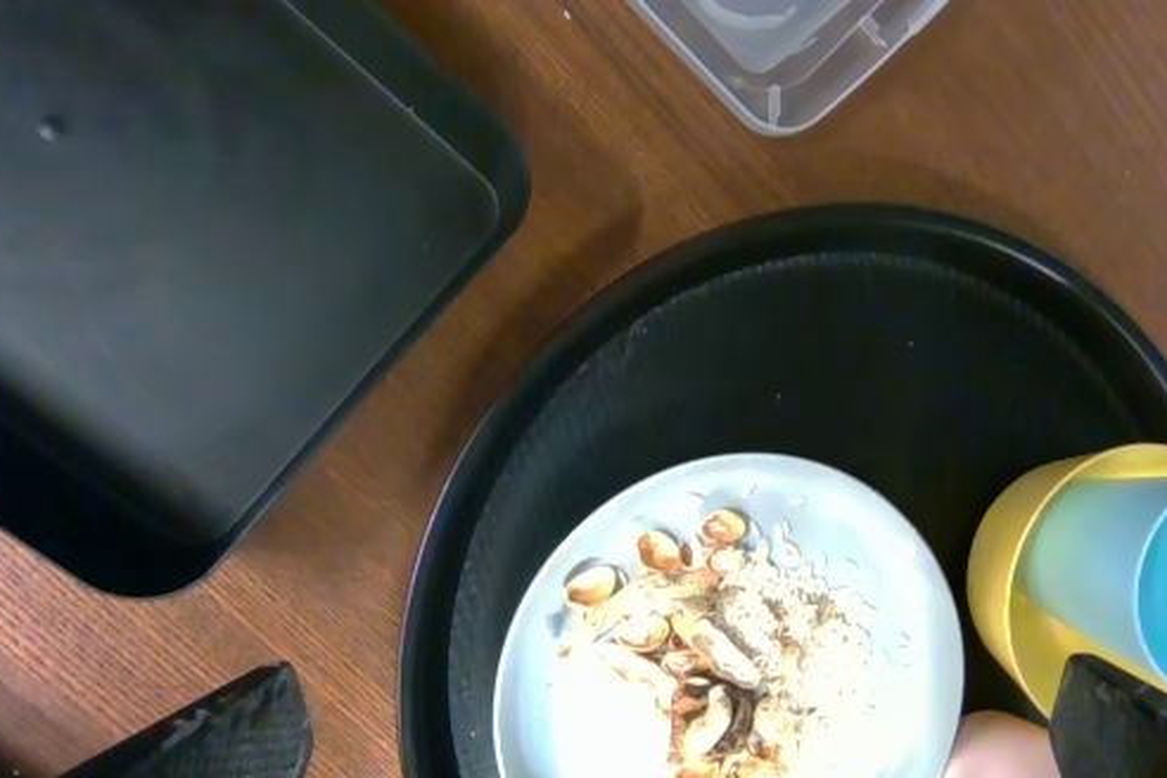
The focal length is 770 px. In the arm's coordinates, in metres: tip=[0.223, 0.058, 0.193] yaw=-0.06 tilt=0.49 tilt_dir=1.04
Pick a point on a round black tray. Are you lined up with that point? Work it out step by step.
Round black tray: at (828, 356)
Going straight down, the gripper lands at: (558, 503)
Gap right in the image ≈ 0.109 m
Gap up in the image ≈ 0.059 m
Image right, in the arm's axes = (cos(yaw), sin(yaw)) = (cos(-0.06), sin(-0.06)) = (0.998, -0.060)
Image up, in the arm's axes = (-sin(yaw), cos(yaw)) = (0.060, 0.998)
Move = gap right × image right + gap up × image up = 0.109 × (0.998, -0.060) + 0.059 × (0.060, 0.998) = (0.112, 0.052) m
New position = tip + move = (0.223, 0.058) + (0.112, 0.052) = (0.335, 0.110) m
Distance to move = √(0.112² + 0.052²) = 0.123 m
Lined up (within 0.02 m)? 0.123 ≥ 0.02, so no
